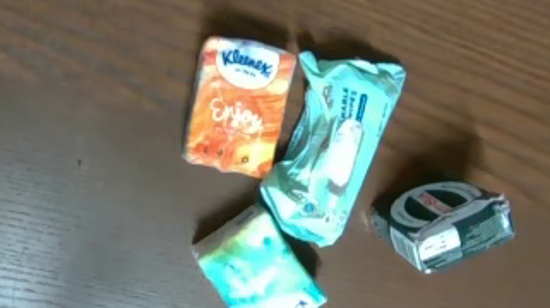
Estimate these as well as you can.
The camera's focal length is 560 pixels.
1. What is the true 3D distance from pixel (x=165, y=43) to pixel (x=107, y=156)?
3.0 in.
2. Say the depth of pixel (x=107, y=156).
13.0 in.
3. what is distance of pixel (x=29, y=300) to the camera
13.0 in.
